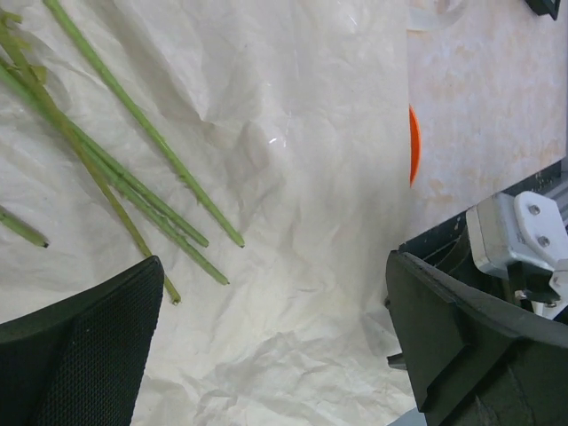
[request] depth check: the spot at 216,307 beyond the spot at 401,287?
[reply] Yes
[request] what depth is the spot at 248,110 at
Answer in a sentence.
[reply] The range from the camera to the spot at 248,110 is 22.2cm.
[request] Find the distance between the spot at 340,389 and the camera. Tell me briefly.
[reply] The spot at 340,389 appears at a camera distance of 32.4cm.
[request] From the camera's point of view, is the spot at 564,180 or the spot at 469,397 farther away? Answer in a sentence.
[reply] In terms of distance to the camera, between the spot at 469,397 and the spot at 564,180 the larger belongs to the spot at 564,180.
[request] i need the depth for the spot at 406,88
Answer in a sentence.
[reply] The camera sees the spot at 406,88 at a depth of 29.7cm.
